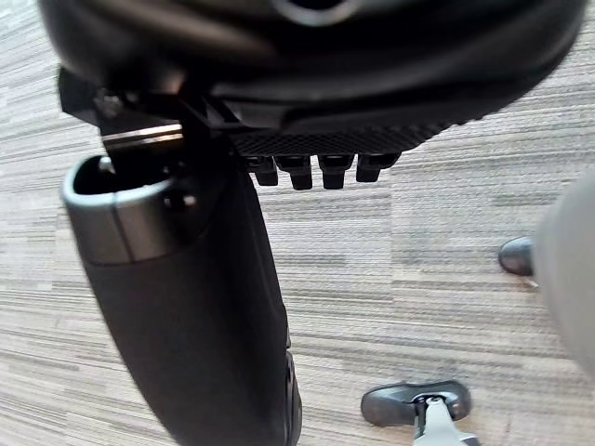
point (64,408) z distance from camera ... 0.788 metres
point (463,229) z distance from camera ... 0.554 metres
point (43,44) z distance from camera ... 1.003 metres
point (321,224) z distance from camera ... 0.637 metres
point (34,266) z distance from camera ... 0.880 metres
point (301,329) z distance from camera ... 0.624 metres
